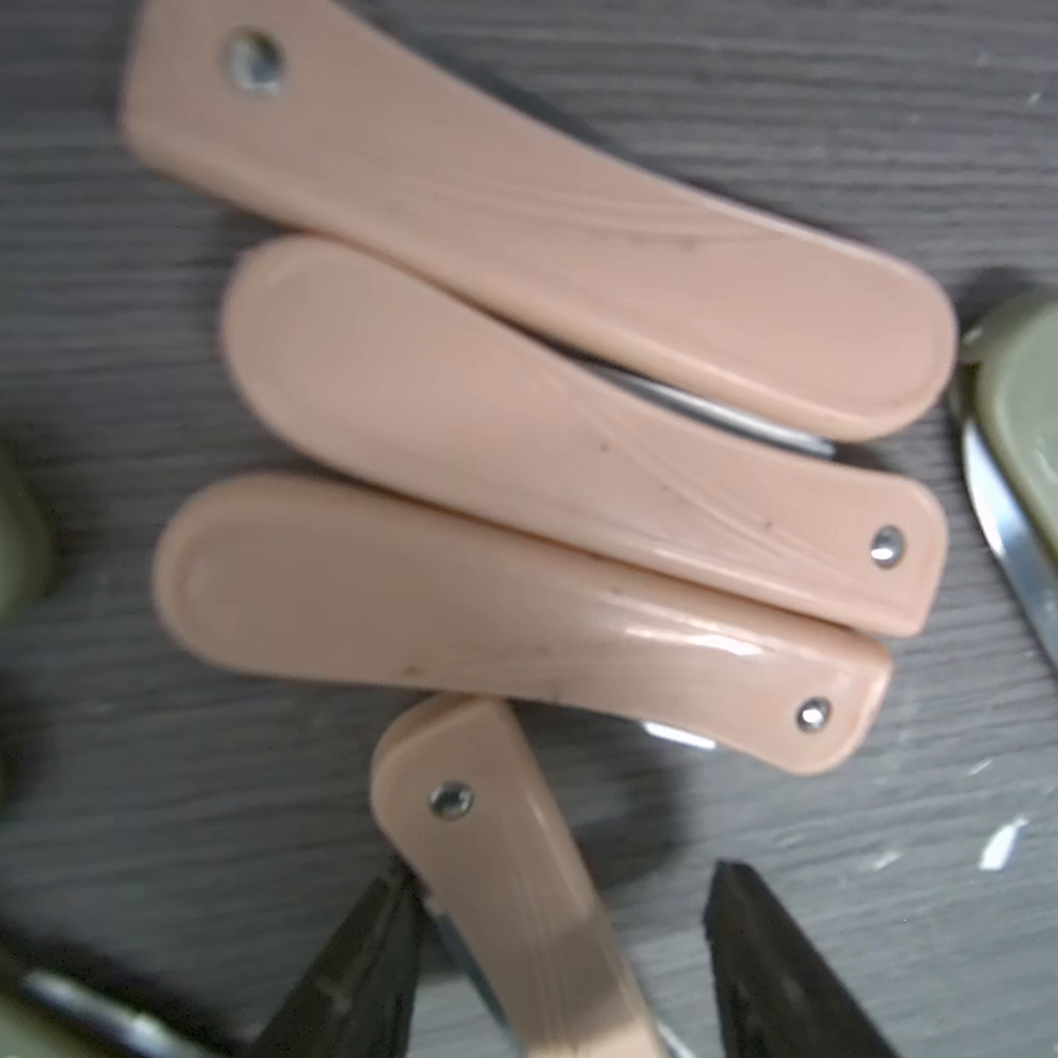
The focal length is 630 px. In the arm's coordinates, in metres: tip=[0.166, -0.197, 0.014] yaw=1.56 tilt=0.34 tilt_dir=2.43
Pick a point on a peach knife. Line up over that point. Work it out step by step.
Peach knife: at (483, 814)
Spot straight below the gripper: (555, 903)
Offset right in the image ~ -0.010 m
Offset up in the image ~ 0.019 m
Image right, in the arm's axes = (cos(yaw), sin(yaw)) = (cos(1.56), sin(1.56)) = (0.011, 1.000)
Image up, in the arm's axes = (-sin(yaw), cos(yaw)) = (-1.000, 0.011)
Move = offset right * image right + offset up * image up = -0.010 * (0.011, 1.000) + 0.019 * (-1.000, 0.011) = (-0.019, -0.010) m
New position = tip + move = (0.166, -0.197) + (-0.019, -0.010) = (0.147, -0.207) m
Length of the move = sqrt((-0.019)**2 + (-0.010)**2) = 0.021 m
Lined up already (within 0.02 m)? 0.021 >= 0.02, so no
